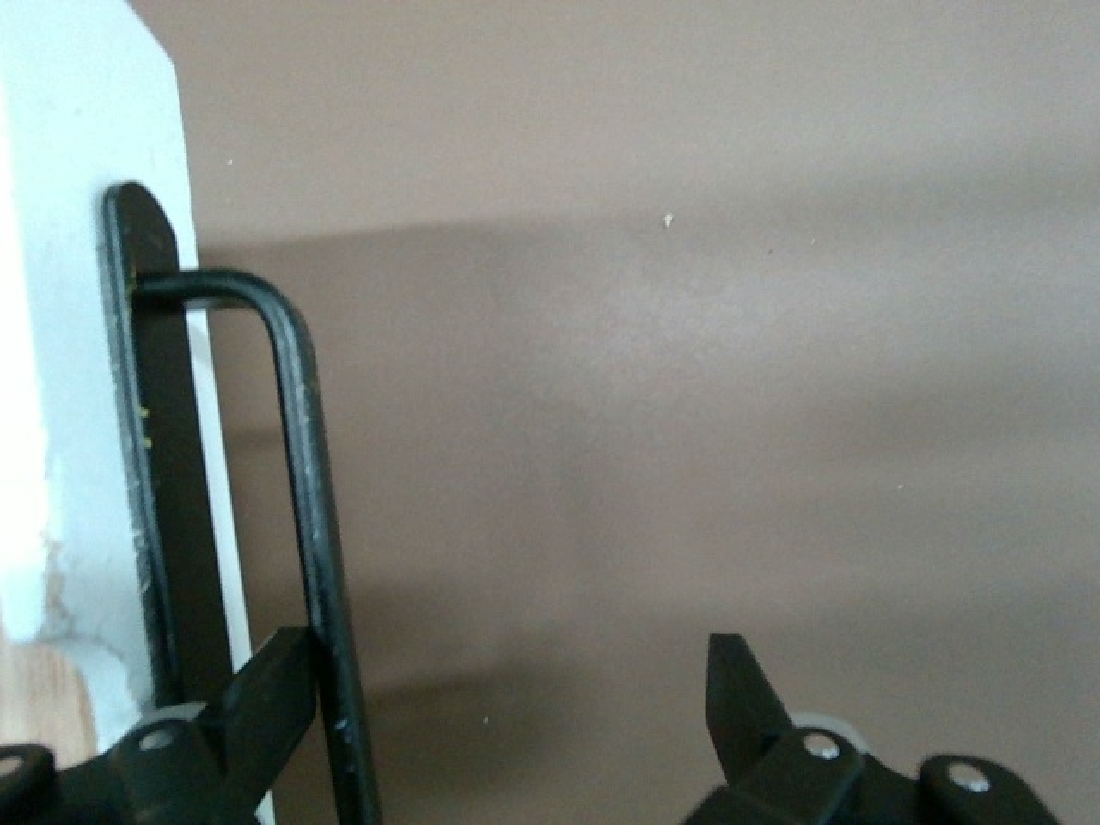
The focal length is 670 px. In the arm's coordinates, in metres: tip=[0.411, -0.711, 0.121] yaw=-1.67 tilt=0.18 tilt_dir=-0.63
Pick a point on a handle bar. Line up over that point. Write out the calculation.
Handle bar: pixel (311, 518)
Where the gripper would land: (505, 581)
Offset right in the picture: about -0.043 m
Offset up in the picture: about 0.040 m
Picture right, in the arm's axes = (cos(yaw), sin(yaw)) = (cos(-1.67), sin(-1.67)) = (-0.099, -0.995)
Picture up, in the arm's axes = (-sin(yaw), cos(yaw)) = (0.995, -0.099)
Move = offset right * picture right + offset up * picture up = -0.043 * (-0.099, -0.995) + 0.040 * (0.995, -0.099) = (0.044, 0.039) m
Target = tip + move = (0.411, -0.711) + (0.044, 0.039) = (0.455, -0.672) m
Length of the move = sqrt(0.044^2 + 0.039^2) = 0.059 m
Lined up to begin with (within 0.02 m)? 0.059 >= 0.02, so no
